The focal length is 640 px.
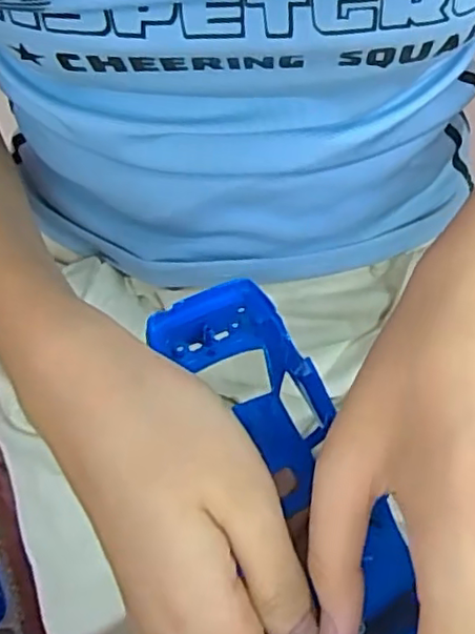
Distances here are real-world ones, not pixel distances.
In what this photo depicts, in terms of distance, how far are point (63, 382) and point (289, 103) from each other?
146mm

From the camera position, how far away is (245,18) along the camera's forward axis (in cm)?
21.0

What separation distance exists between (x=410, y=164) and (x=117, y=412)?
8.88 inches

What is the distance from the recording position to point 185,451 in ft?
0.62

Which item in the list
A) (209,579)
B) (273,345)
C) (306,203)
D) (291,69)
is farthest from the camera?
(306,203)

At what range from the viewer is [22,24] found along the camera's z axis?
216mm

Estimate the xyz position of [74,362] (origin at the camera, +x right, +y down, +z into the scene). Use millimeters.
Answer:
(-49, 13, 202)

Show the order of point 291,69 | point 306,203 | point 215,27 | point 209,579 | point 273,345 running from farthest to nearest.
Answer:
point 306,203 > point 273,345 > point 291,69 > point 215,27 > point 209,579

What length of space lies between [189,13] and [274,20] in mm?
29

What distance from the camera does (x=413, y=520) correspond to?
16.9 cm

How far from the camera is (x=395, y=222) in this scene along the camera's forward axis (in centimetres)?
35.1

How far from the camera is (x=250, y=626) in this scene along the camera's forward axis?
0.627 ft

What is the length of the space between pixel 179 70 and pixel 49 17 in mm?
49

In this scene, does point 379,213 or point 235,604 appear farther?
point 379,213

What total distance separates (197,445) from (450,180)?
264 millimetres

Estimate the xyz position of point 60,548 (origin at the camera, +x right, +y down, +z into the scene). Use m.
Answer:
(-0.097, 0.126, 0.388)

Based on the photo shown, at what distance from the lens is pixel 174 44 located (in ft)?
0.71

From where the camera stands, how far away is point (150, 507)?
18.3 centimetres

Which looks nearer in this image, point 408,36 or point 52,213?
point 408,36

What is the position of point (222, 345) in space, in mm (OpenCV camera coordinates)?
(-6, 10, 264)

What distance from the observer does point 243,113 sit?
0.27 meters

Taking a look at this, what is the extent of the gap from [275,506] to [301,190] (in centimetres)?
17.8

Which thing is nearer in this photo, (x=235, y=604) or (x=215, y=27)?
(x=235, y=604)
